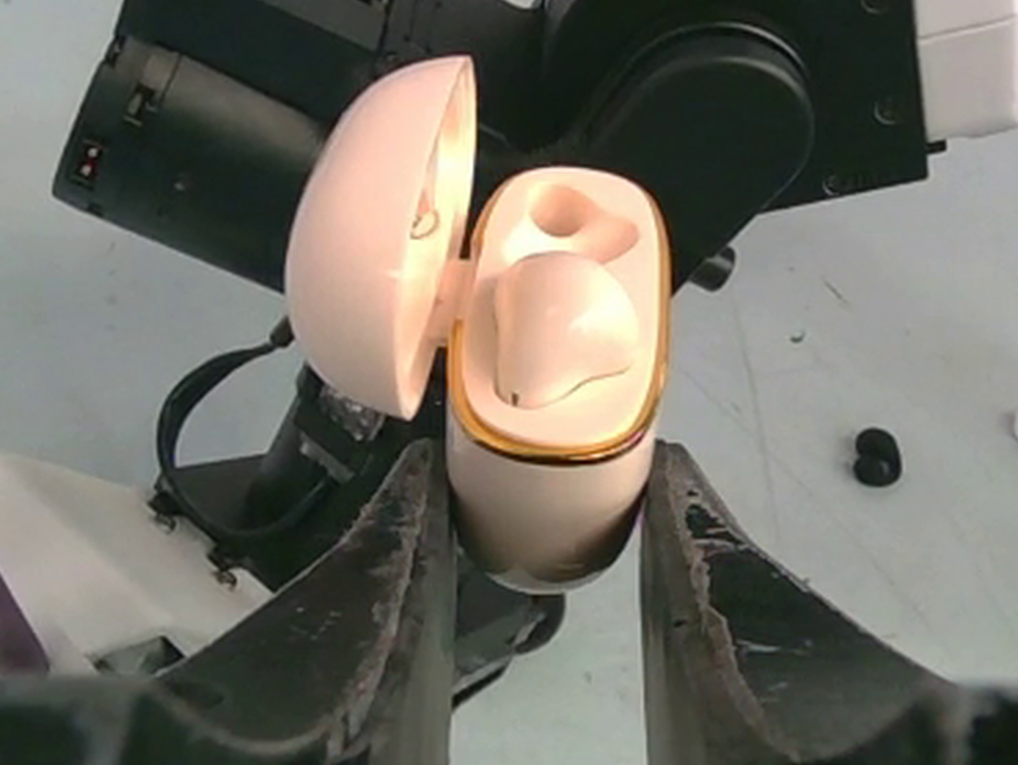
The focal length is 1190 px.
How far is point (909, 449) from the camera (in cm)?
52.4
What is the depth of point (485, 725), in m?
0.38
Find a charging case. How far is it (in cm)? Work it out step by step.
Position in the image: (543, 301)
Edge pixels: (342, 120), (645, 476)
Size in the image = √((645 - 342)² + (476 - 120)²) = 467 px
Physical size ≈ 4.8 cm
Depth = focal length × physical size / size in the image = 1190 × 4.8 / 467 = 12.2 cm
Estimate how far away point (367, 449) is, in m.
0.25
